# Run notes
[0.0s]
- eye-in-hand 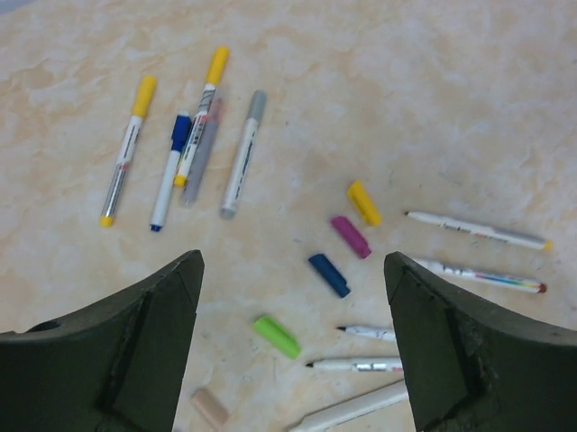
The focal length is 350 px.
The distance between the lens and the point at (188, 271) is 0.129 m.
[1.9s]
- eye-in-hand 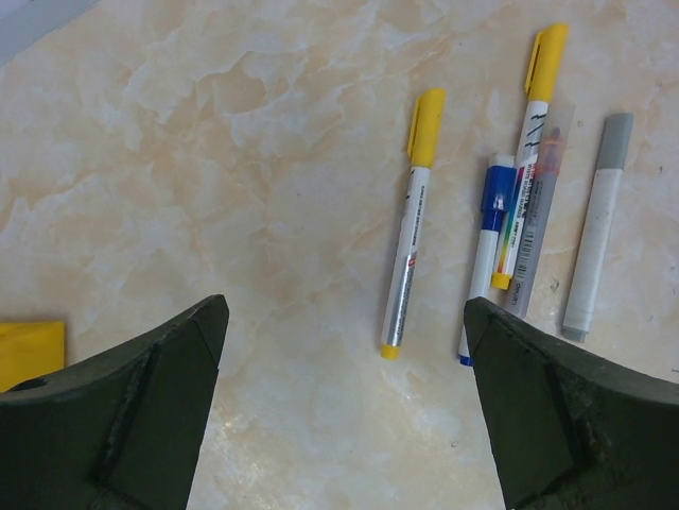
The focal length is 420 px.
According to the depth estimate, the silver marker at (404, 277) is 0.213 m from the camera.
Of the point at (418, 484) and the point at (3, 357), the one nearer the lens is the point at (3, 357).
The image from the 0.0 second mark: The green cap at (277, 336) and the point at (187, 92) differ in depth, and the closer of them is the green cap at (277, 336).
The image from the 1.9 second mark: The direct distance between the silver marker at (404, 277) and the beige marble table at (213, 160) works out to 0.118 m.
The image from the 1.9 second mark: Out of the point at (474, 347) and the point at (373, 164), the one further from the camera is the point at (373, 164).
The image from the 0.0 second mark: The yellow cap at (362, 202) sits 0.302 m from the camera.
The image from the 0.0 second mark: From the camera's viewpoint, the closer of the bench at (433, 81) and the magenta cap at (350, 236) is the magenta cap.
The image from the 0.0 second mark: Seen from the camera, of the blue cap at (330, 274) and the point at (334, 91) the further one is the point at (334, 91).
